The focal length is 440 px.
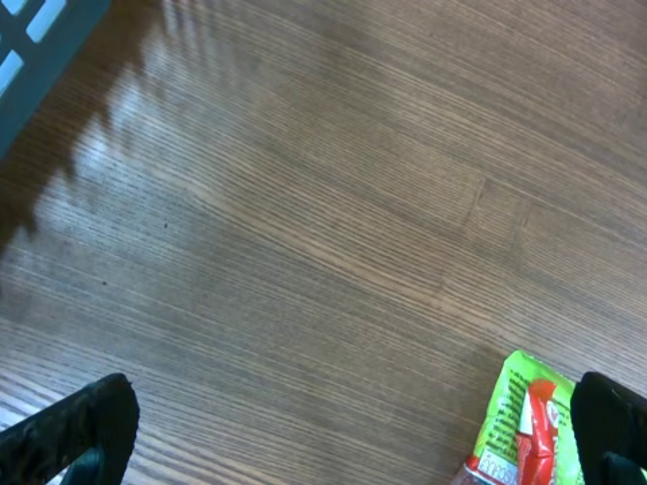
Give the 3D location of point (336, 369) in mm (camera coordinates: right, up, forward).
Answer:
(8, -75, 257)

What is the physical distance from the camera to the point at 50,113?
0.26 meters

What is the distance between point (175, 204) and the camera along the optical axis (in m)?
0.26

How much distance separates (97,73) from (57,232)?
0.10 m

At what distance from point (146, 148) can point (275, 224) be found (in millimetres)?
86

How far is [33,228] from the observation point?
0.821 feet

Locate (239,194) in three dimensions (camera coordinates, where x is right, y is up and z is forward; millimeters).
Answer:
(-49, 28, 264)

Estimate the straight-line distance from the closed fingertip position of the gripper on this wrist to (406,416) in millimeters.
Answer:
183

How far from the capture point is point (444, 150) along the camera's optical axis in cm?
28.2

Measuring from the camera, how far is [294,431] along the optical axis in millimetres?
251

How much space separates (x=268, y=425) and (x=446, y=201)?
17.3cm

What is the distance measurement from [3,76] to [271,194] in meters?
0.14

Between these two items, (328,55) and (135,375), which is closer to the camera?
(135,375)

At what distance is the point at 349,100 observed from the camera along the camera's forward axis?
27.9cm

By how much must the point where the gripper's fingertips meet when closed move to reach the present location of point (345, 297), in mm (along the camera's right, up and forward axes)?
(7, 1, 168)

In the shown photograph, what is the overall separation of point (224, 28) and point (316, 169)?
0.10 m

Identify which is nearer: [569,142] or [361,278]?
[361,278]

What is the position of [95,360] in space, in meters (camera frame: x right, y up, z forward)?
(-0.123, -0.064, 0.245)

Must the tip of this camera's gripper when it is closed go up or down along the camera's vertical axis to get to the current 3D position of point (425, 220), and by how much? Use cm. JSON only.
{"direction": "up", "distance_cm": 4.8}

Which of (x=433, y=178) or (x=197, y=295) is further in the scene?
(x=433, y=178)

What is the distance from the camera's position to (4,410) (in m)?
0.24

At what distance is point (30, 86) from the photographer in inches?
9.31

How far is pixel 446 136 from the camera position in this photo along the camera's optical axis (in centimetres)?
28.3

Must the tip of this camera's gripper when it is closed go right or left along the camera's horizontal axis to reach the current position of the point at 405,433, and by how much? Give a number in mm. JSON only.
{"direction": "right", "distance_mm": 42}
